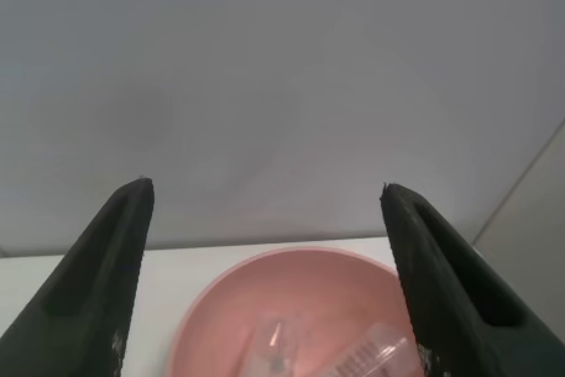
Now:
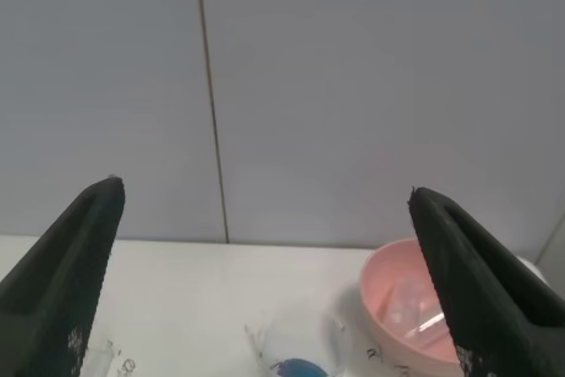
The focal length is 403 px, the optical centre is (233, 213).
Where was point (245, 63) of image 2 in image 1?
out of view
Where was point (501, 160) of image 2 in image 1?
[443, 87]
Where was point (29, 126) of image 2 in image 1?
out of view
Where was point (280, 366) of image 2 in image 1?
out of view
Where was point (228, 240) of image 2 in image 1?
[4, 250]
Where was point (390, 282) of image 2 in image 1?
[253, 326]
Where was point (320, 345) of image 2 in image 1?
out of view
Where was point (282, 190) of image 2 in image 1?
[55, 169]
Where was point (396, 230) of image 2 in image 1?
[273, 215]
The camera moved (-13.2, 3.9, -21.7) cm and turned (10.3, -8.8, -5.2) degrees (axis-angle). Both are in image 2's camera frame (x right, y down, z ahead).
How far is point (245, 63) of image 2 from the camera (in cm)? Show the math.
In image 1: out of view, so can't triangulate
Estimated depth ≈ 39.5 cm
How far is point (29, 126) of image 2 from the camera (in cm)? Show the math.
In image 1: out of view, so can't triangulate
Estimated depth ≈ 47.9 cm
